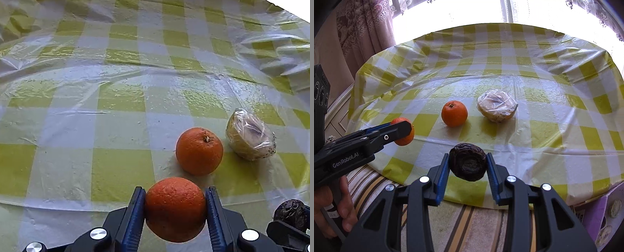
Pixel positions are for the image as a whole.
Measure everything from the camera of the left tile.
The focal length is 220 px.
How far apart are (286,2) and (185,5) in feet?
1.357

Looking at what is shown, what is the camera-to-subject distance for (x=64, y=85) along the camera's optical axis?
10.38 inches

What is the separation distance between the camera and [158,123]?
0.246 m

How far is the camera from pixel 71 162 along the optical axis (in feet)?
0.611

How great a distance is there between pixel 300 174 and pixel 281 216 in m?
0.139

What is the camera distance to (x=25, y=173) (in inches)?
6.53

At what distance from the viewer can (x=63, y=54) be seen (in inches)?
12.54

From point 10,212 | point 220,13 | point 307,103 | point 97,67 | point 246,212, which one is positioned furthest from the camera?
point 220,13

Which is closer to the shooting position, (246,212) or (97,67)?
(246,212)

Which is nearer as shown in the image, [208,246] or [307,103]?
[208,246]

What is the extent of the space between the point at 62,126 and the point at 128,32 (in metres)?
0.290

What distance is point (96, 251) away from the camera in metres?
0.066

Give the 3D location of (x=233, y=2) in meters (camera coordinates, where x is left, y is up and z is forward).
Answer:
(-0.213, 0.359, 0.525)

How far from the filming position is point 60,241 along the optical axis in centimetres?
13.4

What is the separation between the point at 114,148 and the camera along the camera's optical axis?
0.208 m

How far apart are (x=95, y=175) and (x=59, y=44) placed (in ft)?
0.896

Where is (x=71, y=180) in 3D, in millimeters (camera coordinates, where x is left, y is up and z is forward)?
(73, -45, 174)
